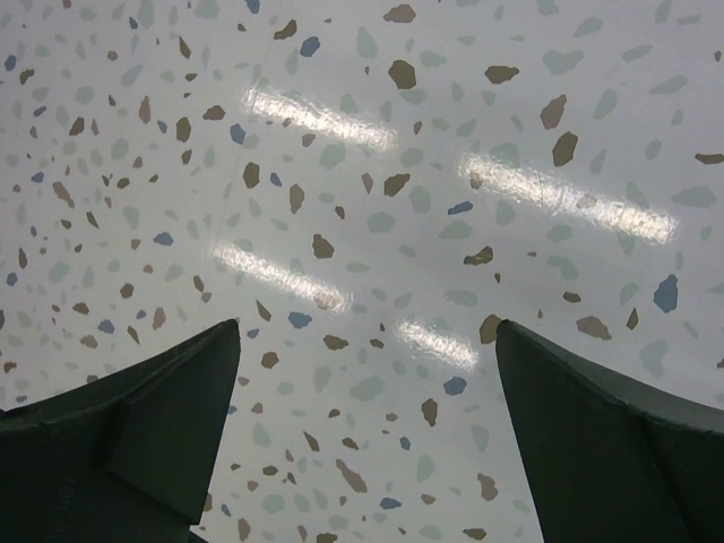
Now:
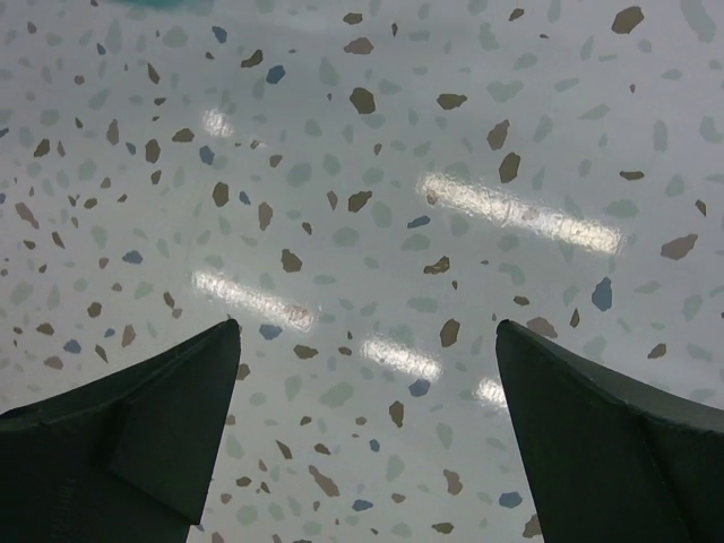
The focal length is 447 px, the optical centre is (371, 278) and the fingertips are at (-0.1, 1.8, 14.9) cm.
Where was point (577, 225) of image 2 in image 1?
[641, 215]
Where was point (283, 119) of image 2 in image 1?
[317, 95]
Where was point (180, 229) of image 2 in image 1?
[210, 210]
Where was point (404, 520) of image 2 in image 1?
[433, 523]
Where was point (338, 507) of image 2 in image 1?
[366, 503]
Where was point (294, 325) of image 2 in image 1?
[324, 314]
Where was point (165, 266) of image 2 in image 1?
[195, 249]
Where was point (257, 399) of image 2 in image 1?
[284, 389]
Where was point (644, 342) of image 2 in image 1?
[713, 349]
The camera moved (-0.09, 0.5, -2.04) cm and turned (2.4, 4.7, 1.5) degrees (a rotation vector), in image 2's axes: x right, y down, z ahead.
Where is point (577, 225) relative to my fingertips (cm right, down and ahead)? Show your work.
Same point in image 1: (641, 215)
Lens distortion: small
Without the rotation = (641, 215) rotated by (-2.4, -4.7, -1.5) degrees = (591, 230)
Shift in x = 591 − 577 = 14 px
Pixels from centre = 591 − 371 = 220 px
Depth = (focal length × move right − pixels from centre × move ahead) / shift = (447 × (-0.09) − 220 × (-2.04)) / 14 = (-40.23 − (-448.8)) / 14 = 408.57 / 14 = 29.2 cm
Right of the camera = (x − centre x) × depth / focal length = (577 − 371) × 29.2 / 447 = 13.5 cm
Down from the camera = (y − centre y) × depth / focal length = (225 − 278) × 29.2 / 447 = -3.5 cm
Offset = (right, down, depth) − fingertips = (13.5, -3.5, 29.2) − (-0.1, 1.8, 14.9) = (13.6, -5.3, 14.3) cm
Between the fingers? no
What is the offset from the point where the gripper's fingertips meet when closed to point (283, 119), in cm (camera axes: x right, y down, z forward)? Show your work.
Same point in image 1: (317, 95)
Lens distortion: small
Without the rotation = (317, 95) rotated by (-2.4, -4.7, -1.5) degrees = (276, 116)
Shift in x = 276 − 283 = -7 px, too small to triangulate
Depth ≈ 33.0 cm
Right of the camera = (x − centre x) × depth / focal length = (283 − 371) × 33.0 / 447 = -6.5 cm
Down from the camera = (y − centre y) × depth / focal length = (119 − 278) × 33.0 / 447 = -11.7 cm
Offset = (right, down, depth) − fingertips = (-6.5, -11.7, 33.0) − (-0.1, 1.8, 14.9) = (-6.4, -13.5, 18.1) cm
Between the fingers? no
